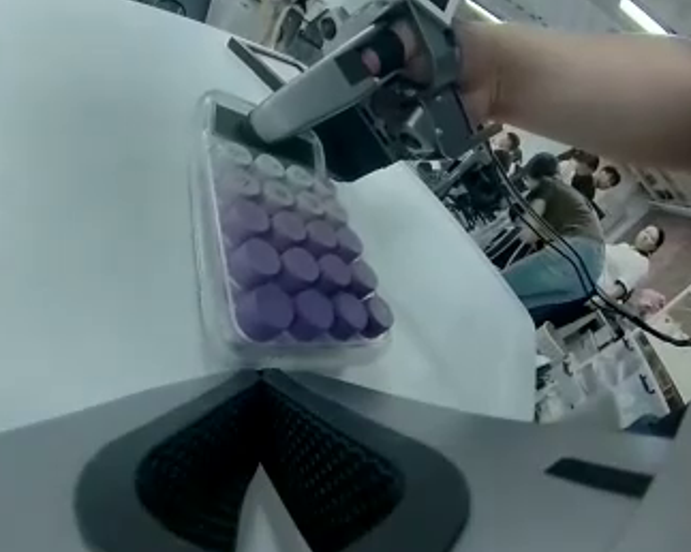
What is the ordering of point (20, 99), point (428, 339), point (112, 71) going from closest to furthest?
1. point (20, 99)
2. point (112, 71)
3. point (428, 339)

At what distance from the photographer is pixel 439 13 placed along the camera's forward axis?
154mm

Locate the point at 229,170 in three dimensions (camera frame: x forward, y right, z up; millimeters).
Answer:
(141, -54, 50)

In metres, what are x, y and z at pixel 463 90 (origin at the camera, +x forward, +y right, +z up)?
(0.194, 0.084, 0.117)

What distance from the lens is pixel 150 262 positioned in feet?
0.381

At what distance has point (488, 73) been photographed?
194 millimetres

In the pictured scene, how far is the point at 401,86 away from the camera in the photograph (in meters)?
0.189

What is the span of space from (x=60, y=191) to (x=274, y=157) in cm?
10.9

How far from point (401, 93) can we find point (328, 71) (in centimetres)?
6.2

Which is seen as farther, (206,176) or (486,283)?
(486,283)

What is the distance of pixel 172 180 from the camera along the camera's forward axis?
0.147 metres

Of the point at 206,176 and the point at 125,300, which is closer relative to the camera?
the point at 125,300

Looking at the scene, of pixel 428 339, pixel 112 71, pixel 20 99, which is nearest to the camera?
pixel 20 99

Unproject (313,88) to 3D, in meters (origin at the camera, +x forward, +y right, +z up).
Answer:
(0.154, -0.013, 0.100)

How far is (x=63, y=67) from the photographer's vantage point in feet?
0.403

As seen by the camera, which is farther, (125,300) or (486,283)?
(486,283)

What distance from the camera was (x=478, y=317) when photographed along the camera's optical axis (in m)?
0.352

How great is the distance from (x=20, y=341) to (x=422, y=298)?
270 mm

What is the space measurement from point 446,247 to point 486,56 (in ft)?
0.791

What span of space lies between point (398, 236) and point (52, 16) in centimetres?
38.0

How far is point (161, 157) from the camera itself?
149 mm

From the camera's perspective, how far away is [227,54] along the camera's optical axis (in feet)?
1.005
